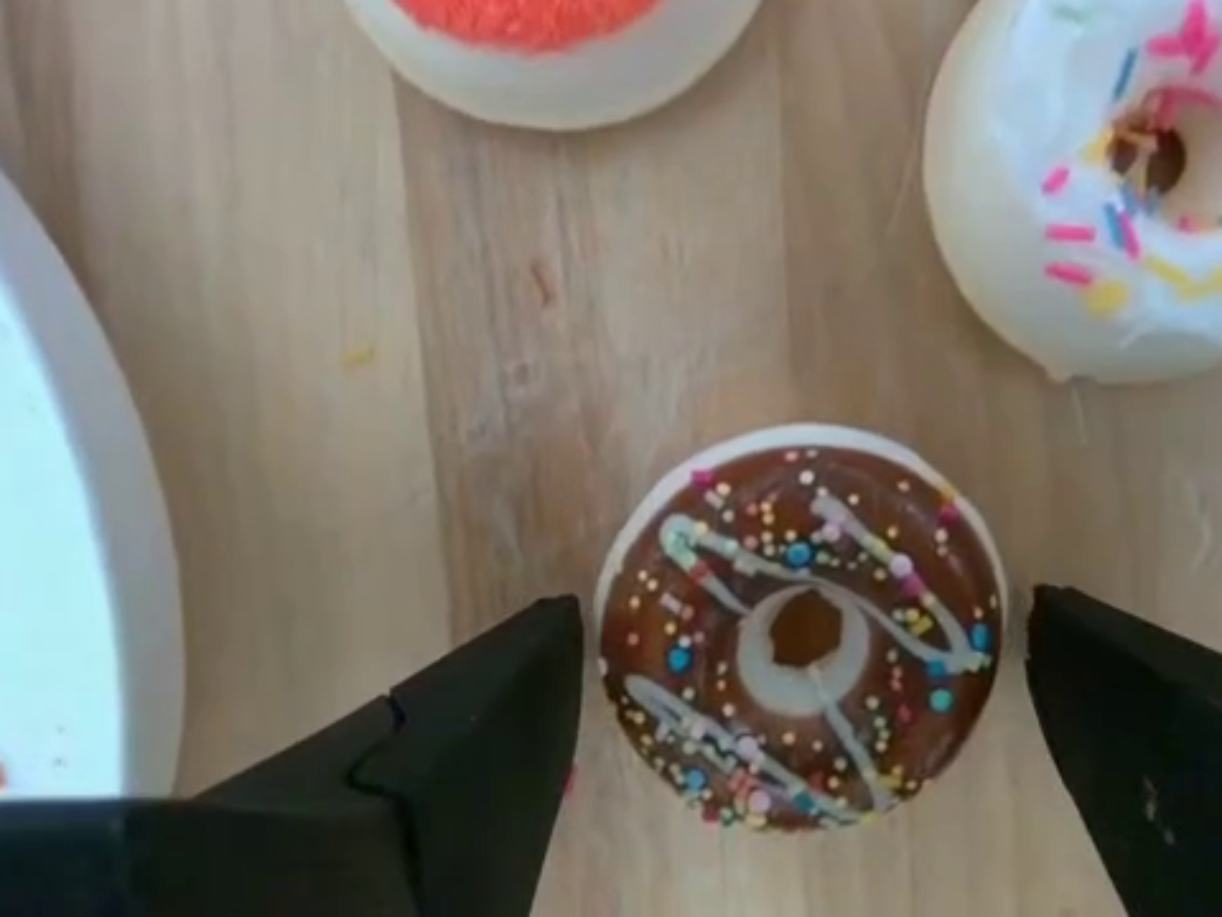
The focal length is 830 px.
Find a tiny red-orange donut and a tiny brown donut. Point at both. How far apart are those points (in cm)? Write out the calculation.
Tiny red-orange donut: at (553, 39), depth ~ 7.7 cm
Tiny brown donut: at (800, 630), depth ~ 9.4 cm
Gap in the image plane ~ 6.4 cm
Depth gap = 9.4 - 7.7 = 1.7 cm
Straight-line distance = sqrt(gap in the image plane**2 + depth gap**2) = sqrt(6.4**2 + 1.7**2) = 6.6 cm
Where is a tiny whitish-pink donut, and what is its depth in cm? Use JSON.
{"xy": [1190, 166], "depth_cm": 8.7}
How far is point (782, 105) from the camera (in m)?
0.098
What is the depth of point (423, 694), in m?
0.075
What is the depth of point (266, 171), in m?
0.101
